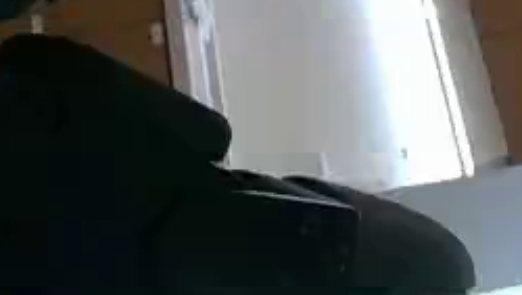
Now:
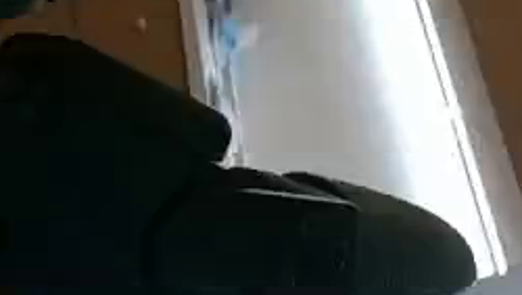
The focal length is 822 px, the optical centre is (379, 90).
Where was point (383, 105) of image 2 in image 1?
[359, 1]
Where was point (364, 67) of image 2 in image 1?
out of view
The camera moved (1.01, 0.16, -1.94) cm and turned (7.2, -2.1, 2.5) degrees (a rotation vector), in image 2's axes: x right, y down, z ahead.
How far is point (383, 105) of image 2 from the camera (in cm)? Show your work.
In image 1: (359, 1)
Lens distortion: small
With the camera's turn undone = (359, 1) rotated by (-7.2, 2.1, -2.5) degrees = (388, 105)
Parallax in x = 388 − 383 = 5 px, too small to triangulate
Estimated depth ≈ 205.5 cm
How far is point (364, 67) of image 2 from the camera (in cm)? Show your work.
In image 1: out of view, so can't triangulate
Estimated depth ≈ 211.8 cm
